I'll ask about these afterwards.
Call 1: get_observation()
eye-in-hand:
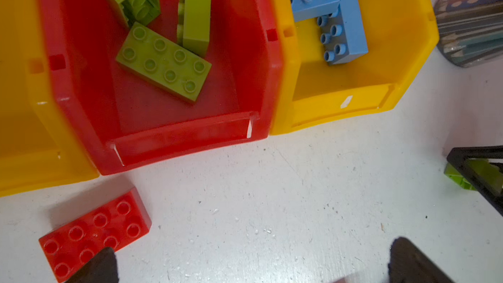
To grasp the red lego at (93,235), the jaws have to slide left.
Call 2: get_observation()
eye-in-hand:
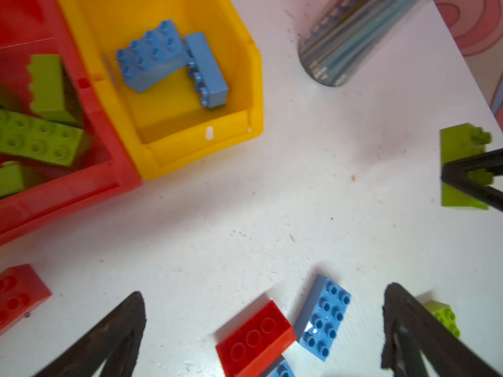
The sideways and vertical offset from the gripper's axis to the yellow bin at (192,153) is 46 mm to the left and 28 mm up.
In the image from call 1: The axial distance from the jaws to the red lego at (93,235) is 57 mm.
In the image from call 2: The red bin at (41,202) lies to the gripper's left.
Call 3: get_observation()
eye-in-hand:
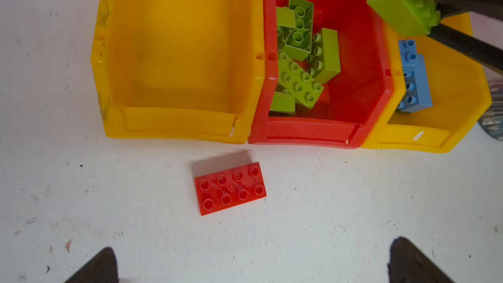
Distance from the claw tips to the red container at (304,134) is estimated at 158 mm.
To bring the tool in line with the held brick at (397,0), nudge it right.
